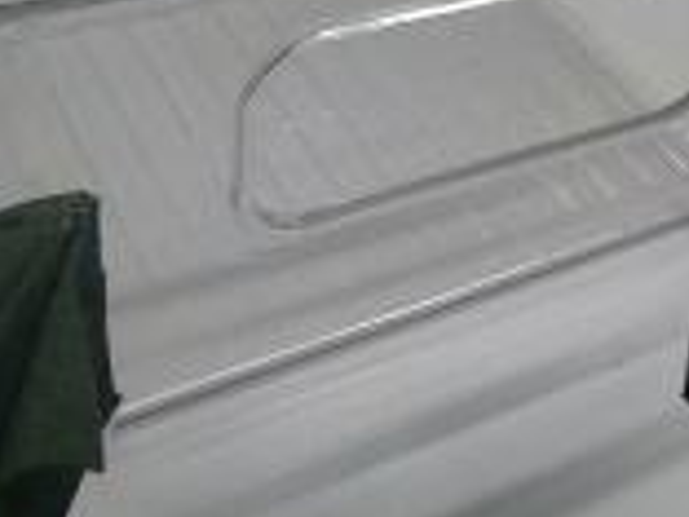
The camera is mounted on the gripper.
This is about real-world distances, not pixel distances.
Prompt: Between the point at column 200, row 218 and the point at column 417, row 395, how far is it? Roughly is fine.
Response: 57 millimeters

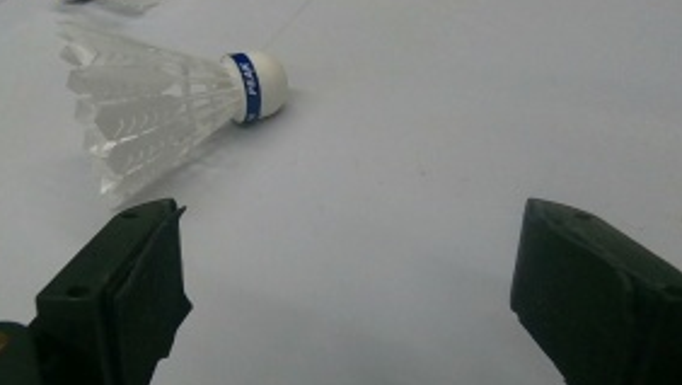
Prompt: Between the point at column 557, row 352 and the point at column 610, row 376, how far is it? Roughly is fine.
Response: 13 millimeters

